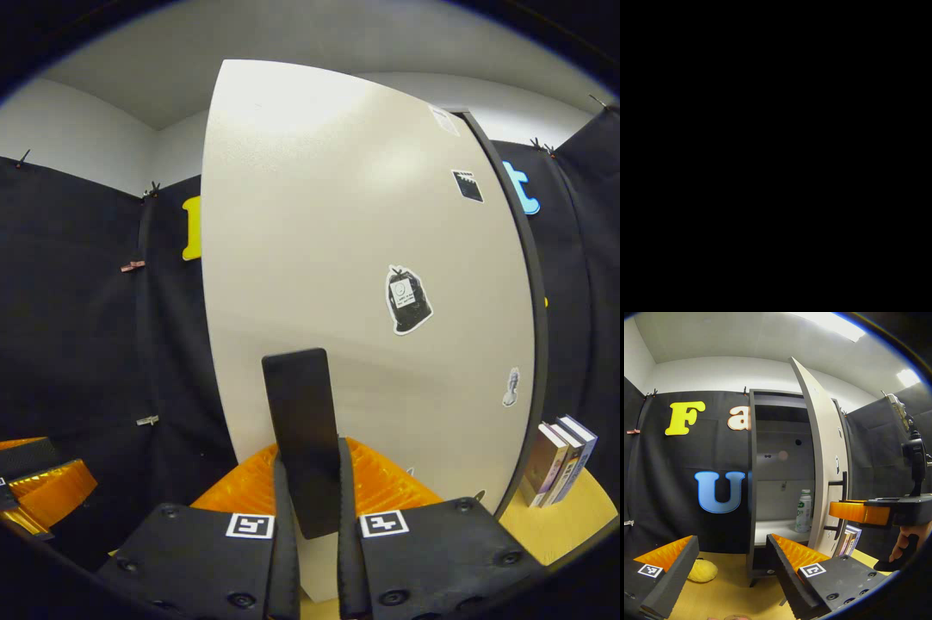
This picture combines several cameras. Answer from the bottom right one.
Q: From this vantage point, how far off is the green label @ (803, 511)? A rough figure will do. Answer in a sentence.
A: The distance from the camera to the green label @ (803, 511) is 22 in.
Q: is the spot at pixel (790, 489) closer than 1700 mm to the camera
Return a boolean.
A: True
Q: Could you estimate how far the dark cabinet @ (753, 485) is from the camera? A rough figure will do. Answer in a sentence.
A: Seen from the camera, the dark cabinet @ (753, 485) lies at a depth of 17 in.
